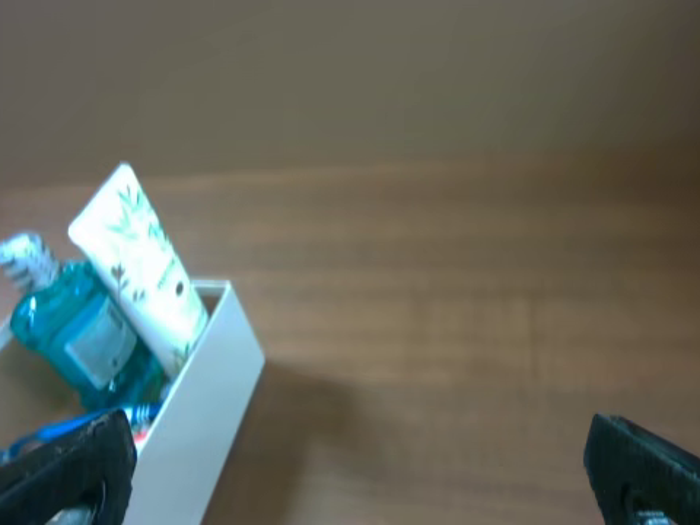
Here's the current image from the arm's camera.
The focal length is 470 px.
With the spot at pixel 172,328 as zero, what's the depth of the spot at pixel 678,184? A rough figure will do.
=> 20 centimeters
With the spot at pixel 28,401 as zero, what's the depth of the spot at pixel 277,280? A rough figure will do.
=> 13 centimeters
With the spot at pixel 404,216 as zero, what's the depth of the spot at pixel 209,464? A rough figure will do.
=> -23 centimeters
